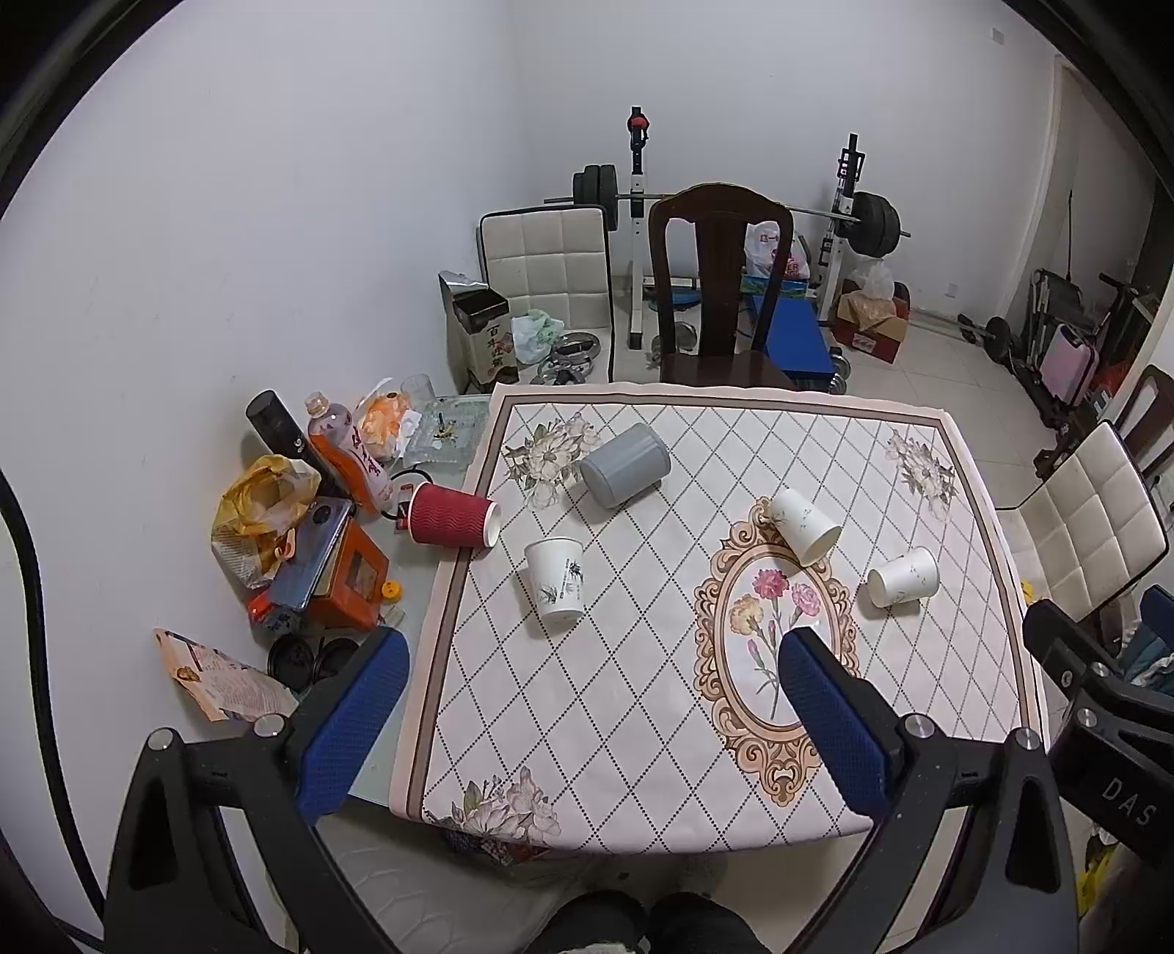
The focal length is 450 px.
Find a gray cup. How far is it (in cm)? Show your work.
Position in the image: (621, 468)
Opposite edges: (610, 441), (641, 490)
Span in pixels = sqrt((641 - 610)^2 + (490 - 441)^2) = 58 px
Actual span: about 7.8 cm
Depth = focal length * actual span / span in pixels = 450 * 7.8 / 58 = 60.5 cm
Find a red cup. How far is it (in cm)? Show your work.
Position in the image: (442, 514)
Opposite edges: (450, 547), (458, 491)
Span in pixels = sqrt((458 - 450)^2 + (547 - 491)^2) = 57 px
Actual span: about 7.6 cm
Depth = focal length * actual span / span in pixels = 450 * 7.6 / 57 = 60.0 cm
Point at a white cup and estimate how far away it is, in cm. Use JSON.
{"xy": [808, 531], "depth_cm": 52.2}
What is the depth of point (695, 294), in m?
2.210
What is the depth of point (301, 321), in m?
0.588
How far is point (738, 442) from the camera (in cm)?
69.5
